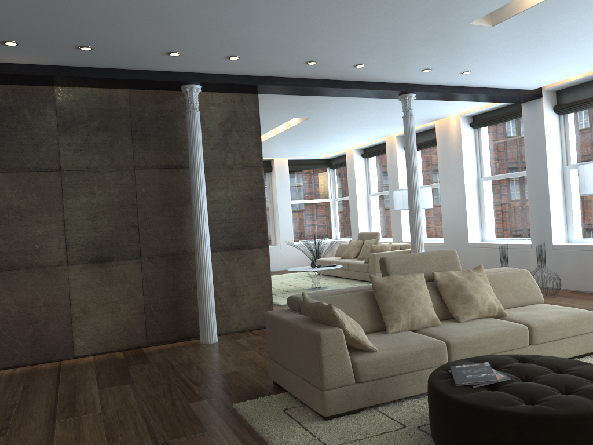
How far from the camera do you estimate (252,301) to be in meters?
6.28

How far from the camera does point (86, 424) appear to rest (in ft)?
11.6

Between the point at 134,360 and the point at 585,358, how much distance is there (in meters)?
4.16

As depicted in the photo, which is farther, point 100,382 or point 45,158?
point 45,158

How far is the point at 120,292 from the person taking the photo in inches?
223

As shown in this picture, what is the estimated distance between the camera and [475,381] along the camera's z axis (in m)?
2.74

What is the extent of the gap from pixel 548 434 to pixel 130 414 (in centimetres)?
274

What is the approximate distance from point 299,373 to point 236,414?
52 centimetres

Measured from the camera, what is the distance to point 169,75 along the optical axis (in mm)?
5518

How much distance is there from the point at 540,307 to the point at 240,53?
3.67 meters

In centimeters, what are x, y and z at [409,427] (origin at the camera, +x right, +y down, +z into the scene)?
(68, 122, 306)

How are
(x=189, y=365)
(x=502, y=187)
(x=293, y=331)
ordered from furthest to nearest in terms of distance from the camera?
1. (x=502, y=187)
2. (x=189, y=365)
3. (x=293, y=331)

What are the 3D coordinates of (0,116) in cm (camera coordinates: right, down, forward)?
(-302, -109, 525)

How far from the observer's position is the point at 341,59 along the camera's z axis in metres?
5.52

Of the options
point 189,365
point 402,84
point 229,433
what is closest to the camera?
point 229,433

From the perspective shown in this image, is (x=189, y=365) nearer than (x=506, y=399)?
No

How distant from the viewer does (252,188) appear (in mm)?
6310

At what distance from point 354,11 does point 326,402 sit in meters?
3.07

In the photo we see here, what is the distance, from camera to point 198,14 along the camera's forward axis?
4.09 meters

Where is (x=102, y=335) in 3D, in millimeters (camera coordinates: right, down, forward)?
(-2112, 1231, 5582)

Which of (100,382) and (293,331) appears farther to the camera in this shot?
(100,382)

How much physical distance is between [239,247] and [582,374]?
4.14 m

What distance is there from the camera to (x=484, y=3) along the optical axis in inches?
169
